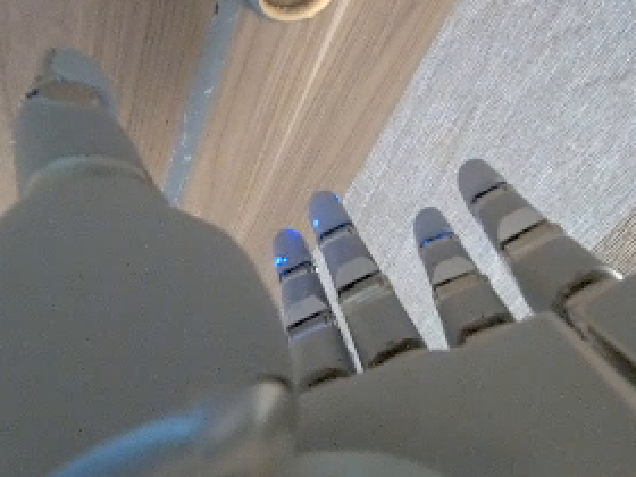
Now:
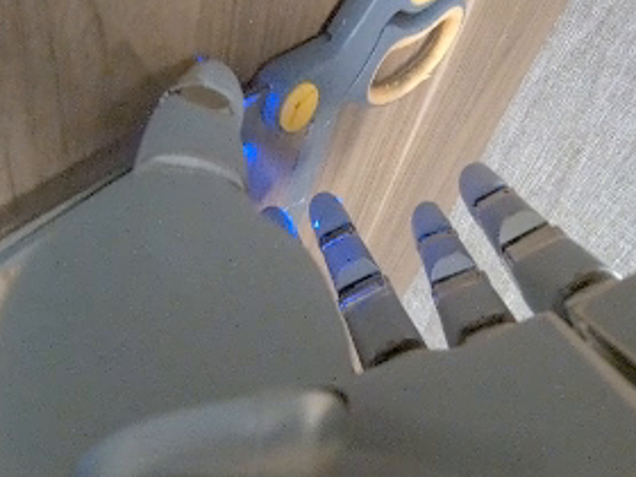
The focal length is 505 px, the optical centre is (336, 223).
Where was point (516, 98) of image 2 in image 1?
[426, 59]
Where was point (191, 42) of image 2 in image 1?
out of view
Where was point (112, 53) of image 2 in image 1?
out of view
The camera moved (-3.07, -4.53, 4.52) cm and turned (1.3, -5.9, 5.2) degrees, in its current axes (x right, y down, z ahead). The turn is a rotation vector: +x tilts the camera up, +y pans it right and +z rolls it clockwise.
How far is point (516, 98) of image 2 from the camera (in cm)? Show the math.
Same point in image 1: (426, 59)
Lens distortion: small, but non-square pixels can throw off triangulation
Estimated depth ≈ 42.8 cm
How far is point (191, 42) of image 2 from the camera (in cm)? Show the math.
Same point in image 1: out of view, so can't triangulate
Estimated depth ≈ 13.6 cm
